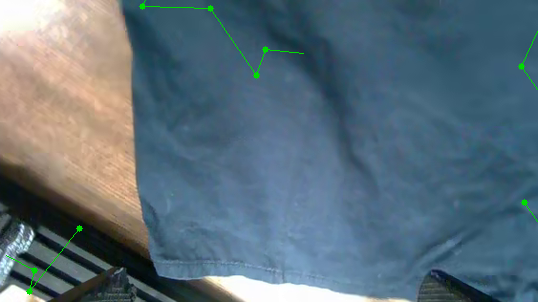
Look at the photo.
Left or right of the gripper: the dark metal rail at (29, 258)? left
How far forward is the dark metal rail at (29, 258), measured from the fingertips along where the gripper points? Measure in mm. 86
